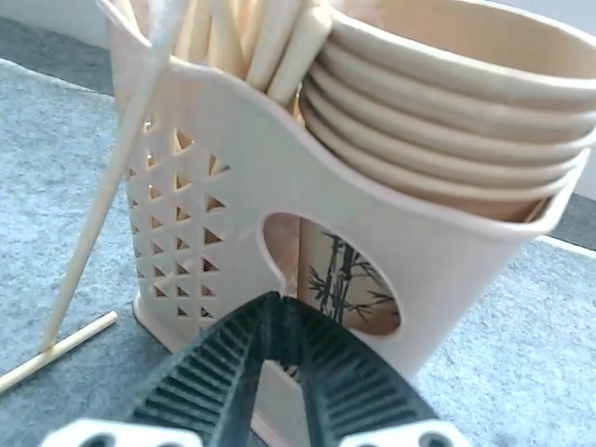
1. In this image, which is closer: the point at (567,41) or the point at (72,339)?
The point at (567,41)
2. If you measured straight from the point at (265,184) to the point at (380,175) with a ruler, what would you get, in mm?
About 37 mm
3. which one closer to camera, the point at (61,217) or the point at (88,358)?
The point at (88,358)
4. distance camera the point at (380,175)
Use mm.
About 89 mm
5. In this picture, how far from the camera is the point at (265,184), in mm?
About 114 mm
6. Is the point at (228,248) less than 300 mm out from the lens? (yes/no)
Yes
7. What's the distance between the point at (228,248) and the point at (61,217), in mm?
About 179 mm
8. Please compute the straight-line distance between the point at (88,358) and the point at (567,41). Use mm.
About 229 mm
